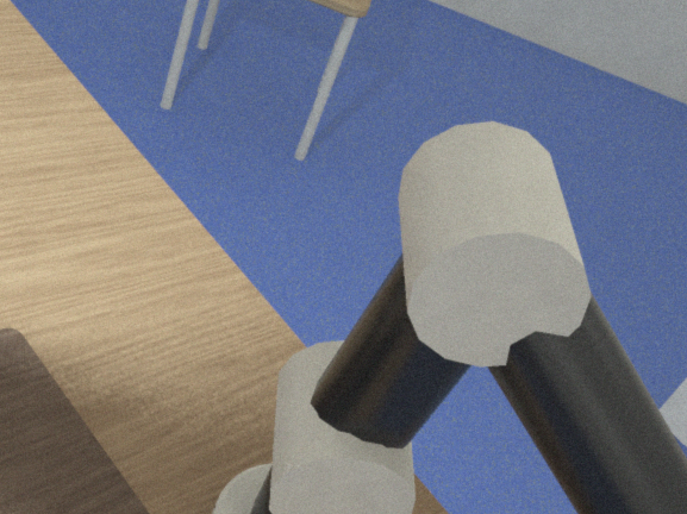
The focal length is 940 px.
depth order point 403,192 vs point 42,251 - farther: point 42,251
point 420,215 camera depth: 44 centimeters
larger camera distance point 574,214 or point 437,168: point 574,214
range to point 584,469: 46 centimeters
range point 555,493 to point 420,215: 162 centimeters
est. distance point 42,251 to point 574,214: 225 centimeters
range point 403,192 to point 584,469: 17 centimeters
